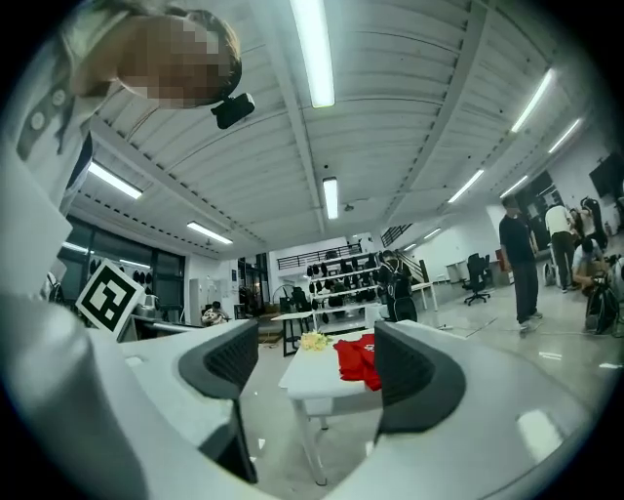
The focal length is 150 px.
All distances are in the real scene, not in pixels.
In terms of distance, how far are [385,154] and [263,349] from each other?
4410 mm

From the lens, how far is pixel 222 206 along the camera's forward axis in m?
2.52

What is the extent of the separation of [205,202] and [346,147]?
8.207ft

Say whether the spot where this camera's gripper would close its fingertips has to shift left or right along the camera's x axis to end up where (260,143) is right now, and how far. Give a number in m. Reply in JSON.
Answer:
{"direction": "left", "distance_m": 0.601}

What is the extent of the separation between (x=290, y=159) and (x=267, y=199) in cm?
98.8

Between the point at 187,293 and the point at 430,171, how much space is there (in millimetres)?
6442

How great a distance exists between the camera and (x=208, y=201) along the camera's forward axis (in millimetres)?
2279

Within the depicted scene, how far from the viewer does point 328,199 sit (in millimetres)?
2319

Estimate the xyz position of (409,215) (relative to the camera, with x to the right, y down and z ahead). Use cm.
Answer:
(293.8, -105.9, 390.3)

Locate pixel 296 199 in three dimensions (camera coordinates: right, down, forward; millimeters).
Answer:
(-278, -994, 2792)

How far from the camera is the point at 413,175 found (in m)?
2.20

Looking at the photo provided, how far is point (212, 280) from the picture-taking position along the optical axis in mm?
3856

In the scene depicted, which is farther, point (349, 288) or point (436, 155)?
point (349, 288)

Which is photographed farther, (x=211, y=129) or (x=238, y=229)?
(x=238, y=229)

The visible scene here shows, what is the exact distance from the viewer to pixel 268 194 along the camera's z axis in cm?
250.2

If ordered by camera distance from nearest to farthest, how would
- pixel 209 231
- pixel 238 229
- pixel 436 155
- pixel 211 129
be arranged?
pixel 211 129 → pixel 436 155 → pixel 209 231 → pixel 238 229

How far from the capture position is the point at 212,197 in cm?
221.3

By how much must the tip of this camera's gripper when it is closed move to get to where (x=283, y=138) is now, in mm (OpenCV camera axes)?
(-325, -1395, 1394)

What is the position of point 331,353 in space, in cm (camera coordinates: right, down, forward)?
(11.3, 55.5, 70.5)

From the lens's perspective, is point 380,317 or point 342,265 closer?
point 380,317

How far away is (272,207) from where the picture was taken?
9.497ft

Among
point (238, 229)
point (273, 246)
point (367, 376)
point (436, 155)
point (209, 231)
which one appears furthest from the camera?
point (273, 246)

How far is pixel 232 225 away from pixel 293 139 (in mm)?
2308

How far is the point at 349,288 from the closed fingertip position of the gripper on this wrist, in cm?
362.4

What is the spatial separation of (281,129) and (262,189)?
112.5 cm

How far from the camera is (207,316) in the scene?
298.3 cm

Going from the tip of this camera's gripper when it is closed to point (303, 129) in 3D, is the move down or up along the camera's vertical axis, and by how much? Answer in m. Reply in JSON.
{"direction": "up", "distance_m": 1.323}
